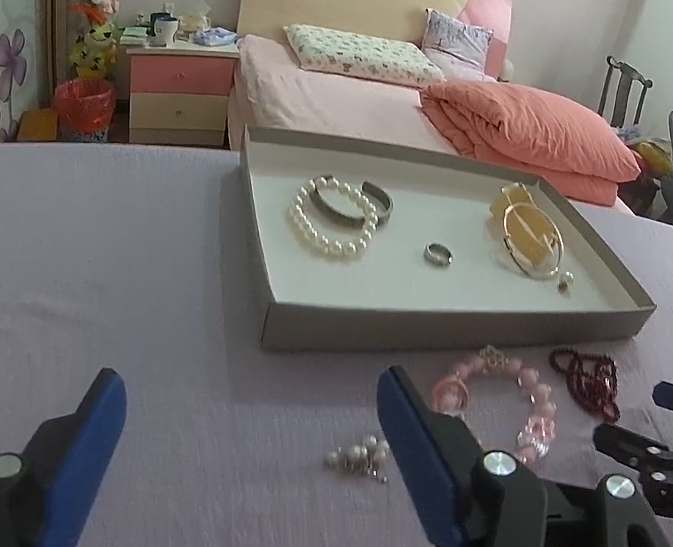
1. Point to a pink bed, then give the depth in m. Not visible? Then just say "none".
329,108, 1.39 metres
